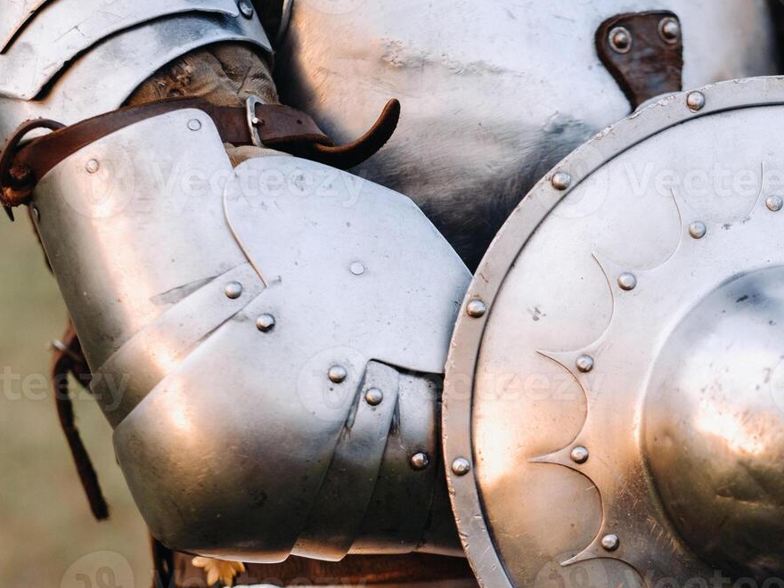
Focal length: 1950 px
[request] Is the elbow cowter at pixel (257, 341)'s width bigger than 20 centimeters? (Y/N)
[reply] N
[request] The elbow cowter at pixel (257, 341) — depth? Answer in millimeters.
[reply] approximately 842 millimeters
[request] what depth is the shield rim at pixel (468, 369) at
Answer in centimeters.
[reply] approximately 86.0 centimeters
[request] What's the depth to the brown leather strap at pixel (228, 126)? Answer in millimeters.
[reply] approximately 881 millimeters
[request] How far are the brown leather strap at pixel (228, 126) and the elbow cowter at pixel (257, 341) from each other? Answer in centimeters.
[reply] approximately 10.8 centimeters
